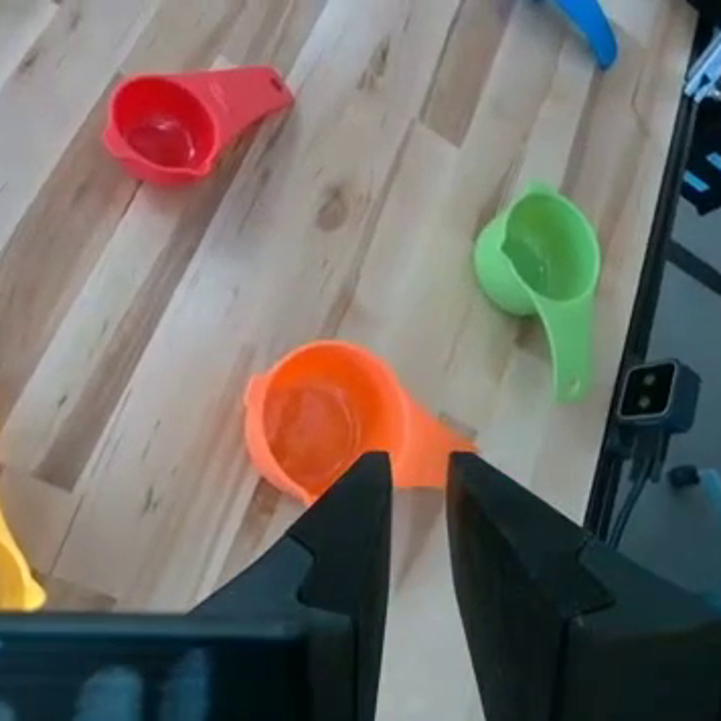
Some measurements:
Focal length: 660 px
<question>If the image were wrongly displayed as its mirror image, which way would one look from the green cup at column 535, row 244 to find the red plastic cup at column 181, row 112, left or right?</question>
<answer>right</answer>
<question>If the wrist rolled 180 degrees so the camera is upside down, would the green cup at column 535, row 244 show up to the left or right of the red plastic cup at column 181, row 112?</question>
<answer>left</answer>
